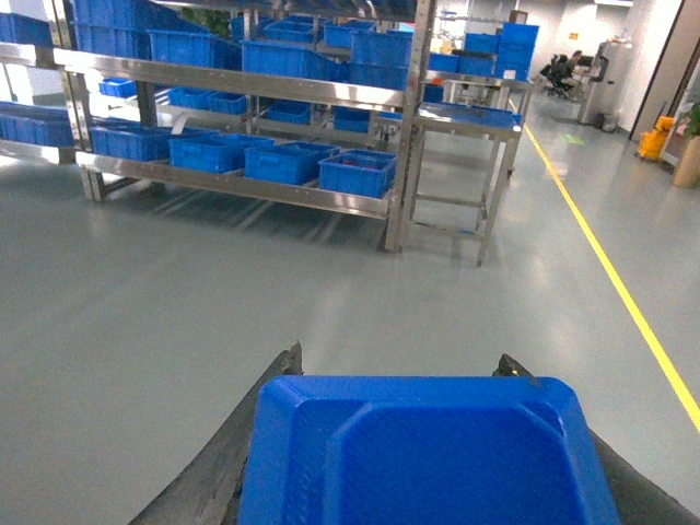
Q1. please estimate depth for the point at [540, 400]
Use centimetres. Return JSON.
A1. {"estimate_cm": 6.4}

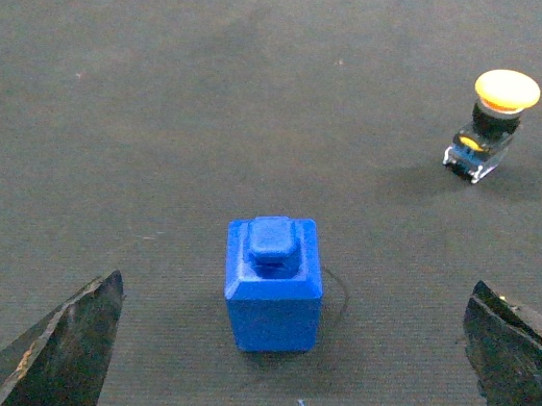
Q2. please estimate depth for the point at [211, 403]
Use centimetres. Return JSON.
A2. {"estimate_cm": 23.2}

